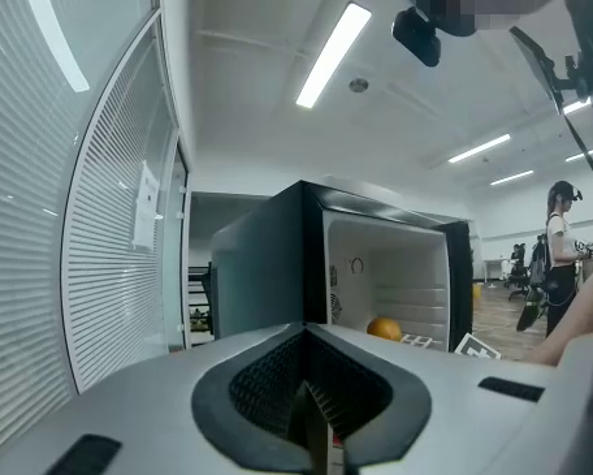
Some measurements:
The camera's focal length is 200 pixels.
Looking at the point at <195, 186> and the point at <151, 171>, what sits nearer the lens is the point at <151, 171>.
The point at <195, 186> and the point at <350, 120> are 2.66 metres apart.
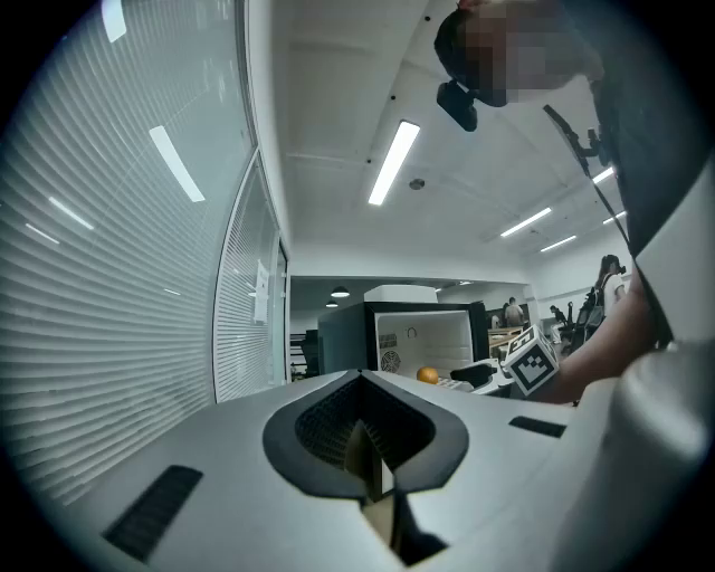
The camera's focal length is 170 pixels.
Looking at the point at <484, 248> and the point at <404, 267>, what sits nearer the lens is the point at <404, 267>.
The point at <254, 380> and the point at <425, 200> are 3.67 metres apart.
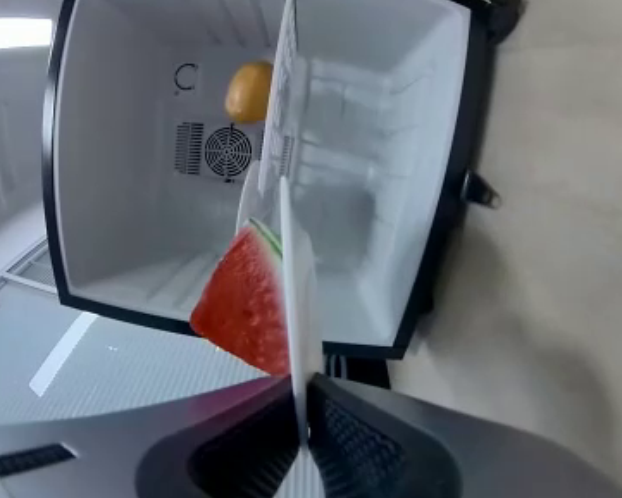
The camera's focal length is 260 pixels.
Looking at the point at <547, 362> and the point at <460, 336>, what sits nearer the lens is the point at <547, 362>.
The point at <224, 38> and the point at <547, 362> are 0.52 metres apart.
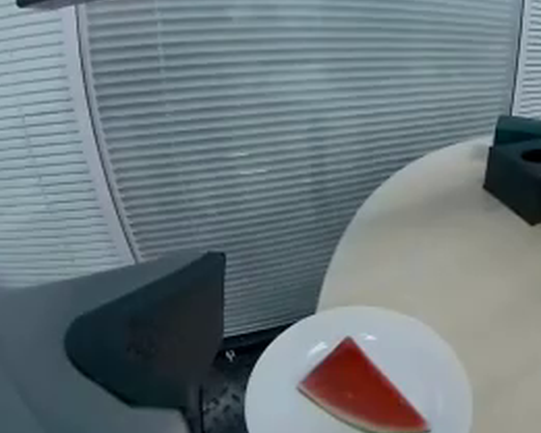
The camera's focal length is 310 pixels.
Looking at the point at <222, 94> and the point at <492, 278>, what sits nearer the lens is the point at <492, 278>.
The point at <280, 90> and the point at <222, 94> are 0.12 metres apart.
